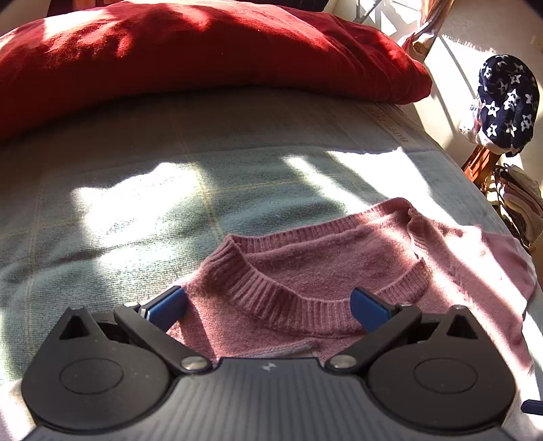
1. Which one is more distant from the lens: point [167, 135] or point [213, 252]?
Point [167, 135].
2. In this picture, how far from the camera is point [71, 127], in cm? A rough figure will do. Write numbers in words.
Twenty-three centimetres.
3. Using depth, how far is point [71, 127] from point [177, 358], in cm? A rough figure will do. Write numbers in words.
Thirty-two centimetres.
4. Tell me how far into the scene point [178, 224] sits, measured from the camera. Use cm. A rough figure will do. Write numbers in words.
Eighteen centimetres.
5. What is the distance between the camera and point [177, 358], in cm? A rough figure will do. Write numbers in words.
Six centimetres.
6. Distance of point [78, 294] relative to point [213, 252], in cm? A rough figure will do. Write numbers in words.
Ten centimetres.
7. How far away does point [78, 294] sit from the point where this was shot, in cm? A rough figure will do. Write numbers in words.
Thirteen centimetres.
